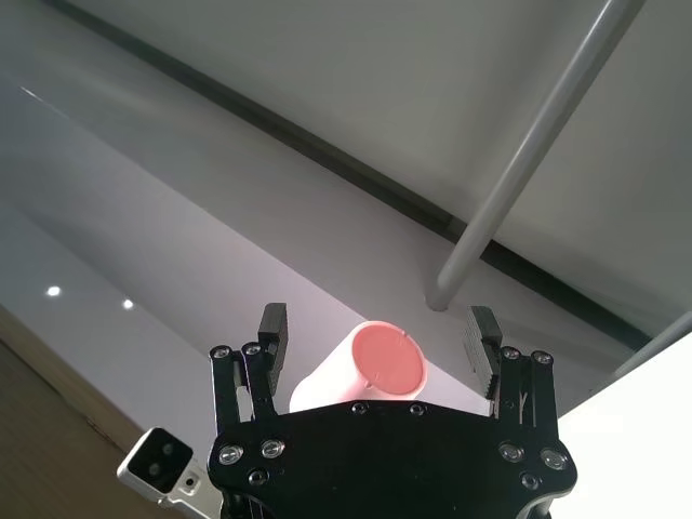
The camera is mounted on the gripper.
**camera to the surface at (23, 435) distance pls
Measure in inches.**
42.6in

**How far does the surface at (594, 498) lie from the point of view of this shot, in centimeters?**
39.7cm

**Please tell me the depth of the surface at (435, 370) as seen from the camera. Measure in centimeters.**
75.0cm

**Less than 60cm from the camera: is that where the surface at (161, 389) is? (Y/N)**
N

